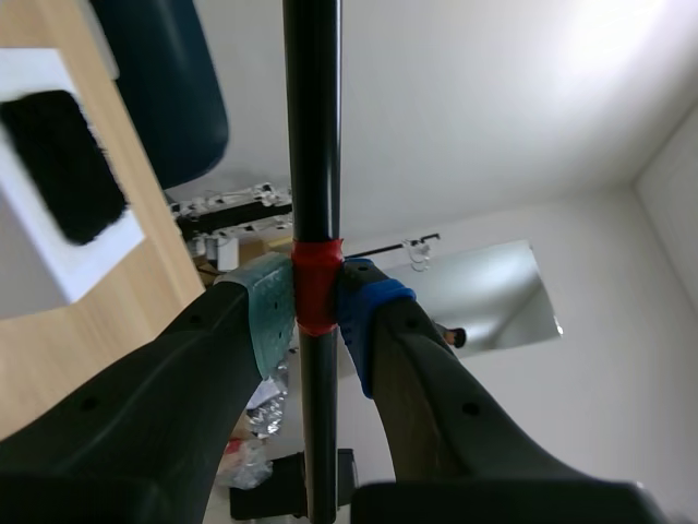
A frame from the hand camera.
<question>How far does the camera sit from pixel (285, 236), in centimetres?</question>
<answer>266.1</answer>
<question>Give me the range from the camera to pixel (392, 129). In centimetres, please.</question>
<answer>194.4</answer>
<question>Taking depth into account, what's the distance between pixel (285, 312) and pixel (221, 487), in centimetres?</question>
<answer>248.8</answer>
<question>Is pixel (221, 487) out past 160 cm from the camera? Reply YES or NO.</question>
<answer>YES</answer>
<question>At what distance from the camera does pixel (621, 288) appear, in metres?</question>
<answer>2.715</answer>
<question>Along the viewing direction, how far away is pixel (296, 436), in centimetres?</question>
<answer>265.8</answer>
